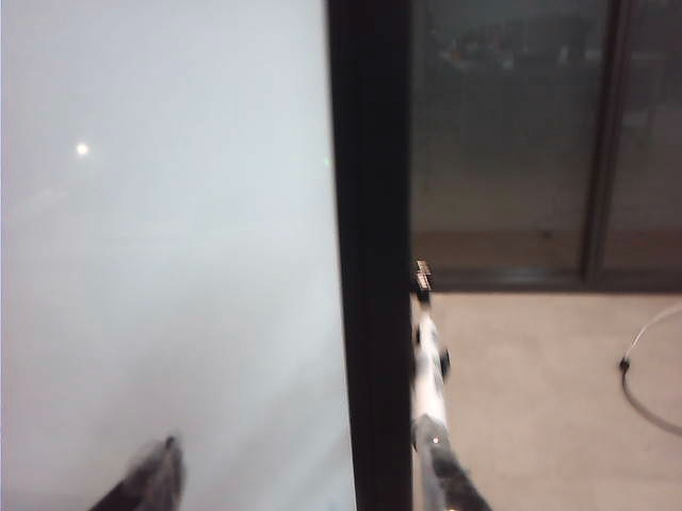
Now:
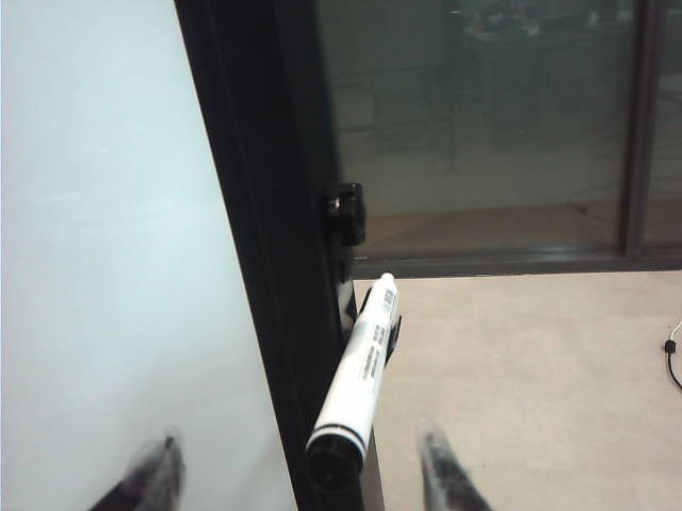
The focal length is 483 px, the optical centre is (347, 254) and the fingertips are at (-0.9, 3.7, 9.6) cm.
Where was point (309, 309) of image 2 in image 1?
[392, 344]
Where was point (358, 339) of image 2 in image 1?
[426, 368]
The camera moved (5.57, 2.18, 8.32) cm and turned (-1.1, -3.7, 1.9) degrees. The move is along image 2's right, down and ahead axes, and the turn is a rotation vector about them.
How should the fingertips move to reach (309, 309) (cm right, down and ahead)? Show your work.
Same point in image 1: (392, 344)
Lens distortion: small
With the camera's turn undone = (392, 344) rotated by (1.1, 3.7, -1.9) degrees = (426, 333)
Disparity in x = 426 - 309 = 117 px
Pixels from centre = 426 - 347 = 79 px
Depth = (focal length * move right - pixels from centre * move ahead) / disparity = (483 * 5.57 - 79 * 8.32) / 117 = (2690.31 - 657.28) / 117 = 2033.03 / 117 = 17.4 cm
Right of the camera = (x - centre x) * depth / focal length = (309 - 347) * 17.4 / 483 = -1.4 cm
Down from the camera = (y - centre y) * depth / focal length = (309 - 254) * 17.4 / 483 = 2.0 cm
Offset = (right, down, depth) - fingertips = (-1.4, 2.0, 17.4) - (-0.9, 3.7, 9.6) = (-0.5, -1.7, 7.8) cm
Would closing now pinch that exact spot? no
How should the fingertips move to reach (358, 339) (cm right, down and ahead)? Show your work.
Same point in image 1: (426, 368)
Lens distortion: small
With the camera's turn undone = (426, 368) rotated by (1.1, 3.7, -1.9) degrees = (462, 356)
Disparity in x = 462 - 358 = 104 px
Pixels from centre = 462 - 347 = 115 px
Depth = (focal length * move right - pixels from centre * move ahead) / disparity = (483 * 5.57 - 115 * 8.32) / 104 = (2690.31 - 956.8) / 104 = 1733.51 / 104 = 16.7 cm
Right of the camera = (x - centre x) * depth / focal length = (358 - 347) * 16.7 / 483 = 0.4 cm
Down from the camera = (y - centre y) * depth / focal length = (339 - 254) * 16.7 / 483 = 2.9 cm
Offset = (right, down, depth) - fingertips = (0.4, 2.9, 16.7) - (-0.9, 3.7, 9.6) = (1.3, -0.8, 7.1) cm
Would closing now pinch that exact spot? no
